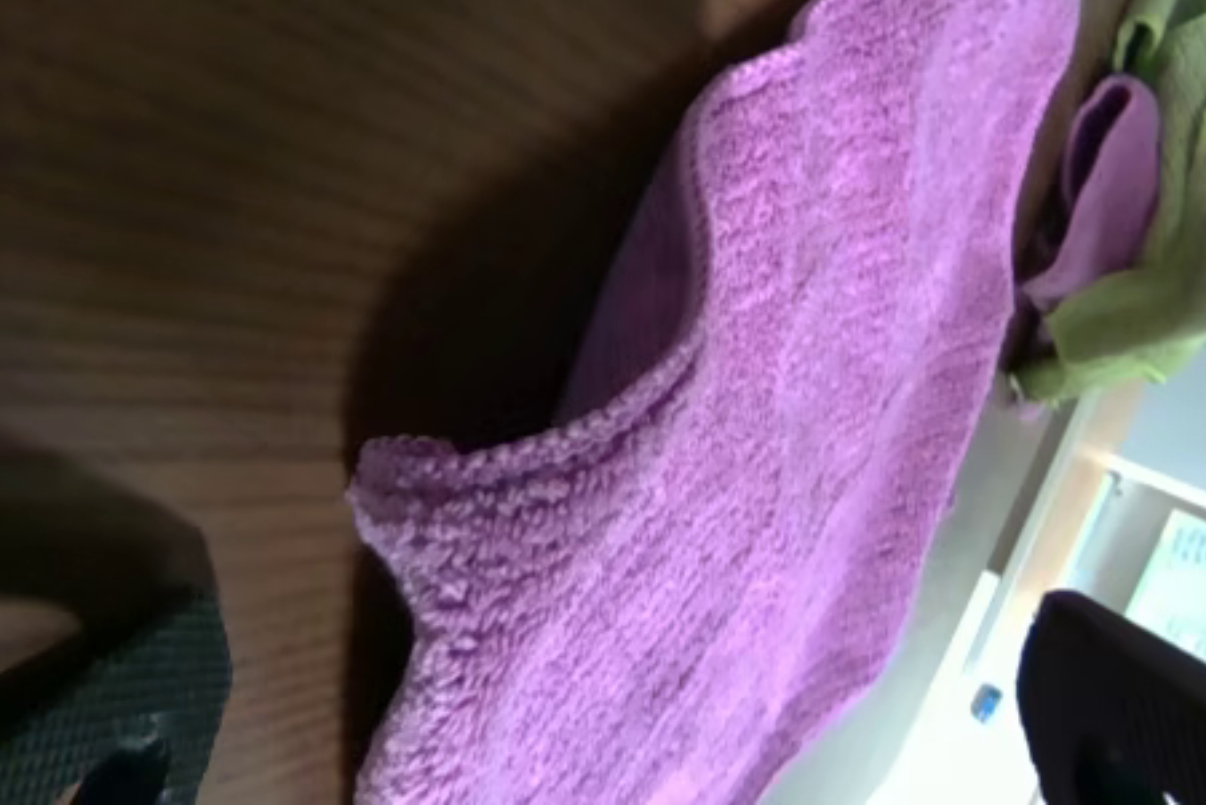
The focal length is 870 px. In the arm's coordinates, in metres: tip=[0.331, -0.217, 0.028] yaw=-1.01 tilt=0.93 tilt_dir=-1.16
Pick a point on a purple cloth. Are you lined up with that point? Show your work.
Purple cloth: pixel (1095, 231)
Spot straight below the gripper: (504, 566)
Gap right in the image ≈ 0.383 m
Gap up in the image ≈ -0.103 m, ignoring height (the point only appears above the landing spot because of the viewpoint)
Image right, in the arm's axes = (cos(yaw), sin(yaw)) = (cos(-1.01), sin(-1.01)) = (0.532, -0.847)
Image up, in the arm's axes = (-sin(yaw), cos(yaw)) = (0.847, 0.532)
Move = gap right × image right + gap up × image up = 0.383 × (0.532, -0.847) + (-0.103) × (0.847, 0.532) = (0.117, -0.379) m
New position = tip + move = (0.331, -0.217) + (0.117, -0.379) = (0.448, -0.596) m
Distance to move = √(0.117² + (-0.379)²) = 0.397 m
Lined up (within 0.02 m)? 0.397 ≥ 0.02, so no
